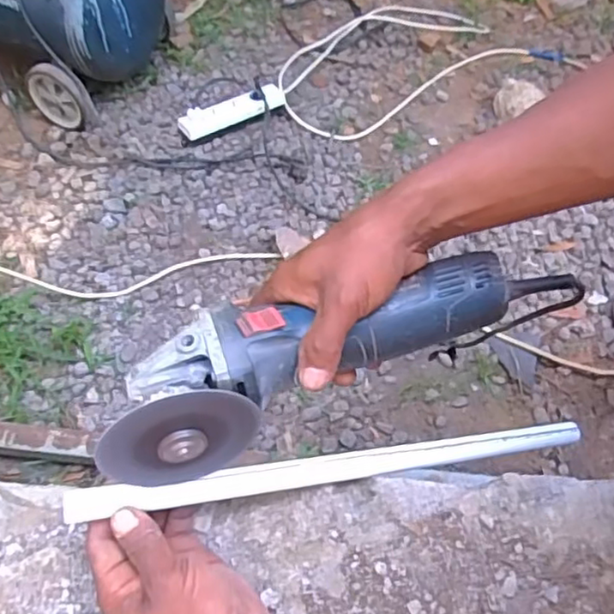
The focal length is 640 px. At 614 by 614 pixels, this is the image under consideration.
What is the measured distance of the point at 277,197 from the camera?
1293 millimetres

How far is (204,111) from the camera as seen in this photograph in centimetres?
131.6

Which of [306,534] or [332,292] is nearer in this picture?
[332,292]

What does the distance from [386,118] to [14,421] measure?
100.0 centimetres

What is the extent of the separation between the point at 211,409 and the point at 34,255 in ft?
3.044

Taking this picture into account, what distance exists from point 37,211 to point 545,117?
1097mm

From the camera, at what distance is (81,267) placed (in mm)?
1168

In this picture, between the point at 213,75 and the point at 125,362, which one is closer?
the point at 125,362

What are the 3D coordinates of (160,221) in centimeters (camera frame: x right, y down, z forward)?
(-28.2, -16.5, 122.9)

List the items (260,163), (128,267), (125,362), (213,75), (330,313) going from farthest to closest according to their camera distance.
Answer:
1. (213,75)
2. (260,163)
3. (128,267)
4. (125,362)
5. (330,313)

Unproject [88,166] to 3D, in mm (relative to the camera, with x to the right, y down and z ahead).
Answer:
(-451, -289, 1314)

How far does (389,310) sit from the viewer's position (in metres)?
0.424

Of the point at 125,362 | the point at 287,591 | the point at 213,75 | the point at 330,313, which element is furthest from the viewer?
the point at 213,75

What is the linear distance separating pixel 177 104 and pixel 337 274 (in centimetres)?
114.6

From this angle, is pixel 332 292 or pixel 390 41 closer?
pixel 332 292

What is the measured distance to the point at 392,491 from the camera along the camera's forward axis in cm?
47.9

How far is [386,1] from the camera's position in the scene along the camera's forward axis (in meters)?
1.704

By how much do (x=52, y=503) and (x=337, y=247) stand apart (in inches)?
11.71

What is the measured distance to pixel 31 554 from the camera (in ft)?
1.490

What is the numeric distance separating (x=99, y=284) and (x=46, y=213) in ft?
0.748

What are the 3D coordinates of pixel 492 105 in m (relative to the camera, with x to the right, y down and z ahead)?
(0.429, -0.465, 1.471)

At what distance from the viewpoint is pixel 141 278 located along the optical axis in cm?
115.1

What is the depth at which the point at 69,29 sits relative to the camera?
1.198 metres
